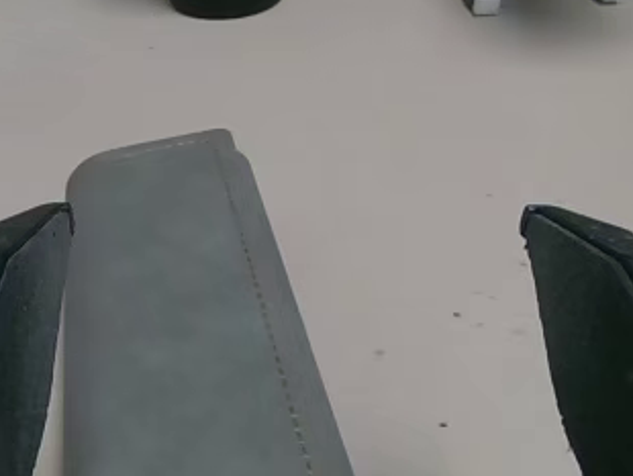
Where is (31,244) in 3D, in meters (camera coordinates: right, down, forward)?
(-0.039, 0.001, 0.107)

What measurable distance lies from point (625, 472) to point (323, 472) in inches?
3.21

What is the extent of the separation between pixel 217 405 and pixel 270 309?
0.031 m

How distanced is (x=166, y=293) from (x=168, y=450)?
0.050m

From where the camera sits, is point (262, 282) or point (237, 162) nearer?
point (262, 282)

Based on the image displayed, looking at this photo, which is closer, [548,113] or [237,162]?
[237,162]

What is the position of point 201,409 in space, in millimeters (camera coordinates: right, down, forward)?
(-26, 39, 183)

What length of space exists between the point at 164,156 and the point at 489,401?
128 millimetres

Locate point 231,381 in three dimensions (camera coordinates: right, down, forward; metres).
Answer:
(-0.020, 0.033, 0.188)

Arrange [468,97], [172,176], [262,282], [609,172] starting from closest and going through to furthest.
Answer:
[262,282], [172,176], [609,172], [468,97]

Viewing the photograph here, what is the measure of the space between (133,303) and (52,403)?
1.35 inches

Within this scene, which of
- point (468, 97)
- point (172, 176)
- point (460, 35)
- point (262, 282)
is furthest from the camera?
point (460, 35)

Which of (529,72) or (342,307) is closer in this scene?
(342,307)

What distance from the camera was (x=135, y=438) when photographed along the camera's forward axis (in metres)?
0.179

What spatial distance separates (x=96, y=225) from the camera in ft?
0.788

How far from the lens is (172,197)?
0.814 ft

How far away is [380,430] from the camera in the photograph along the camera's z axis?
0.674 feet

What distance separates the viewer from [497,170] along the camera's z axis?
29.9cm

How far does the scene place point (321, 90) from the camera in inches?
13.80

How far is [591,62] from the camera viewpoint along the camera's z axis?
1.212 ft

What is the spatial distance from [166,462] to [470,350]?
9.3cm

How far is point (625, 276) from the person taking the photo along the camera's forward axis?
10.3 cm

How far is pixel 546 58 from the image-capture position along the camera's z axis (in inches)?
14.65
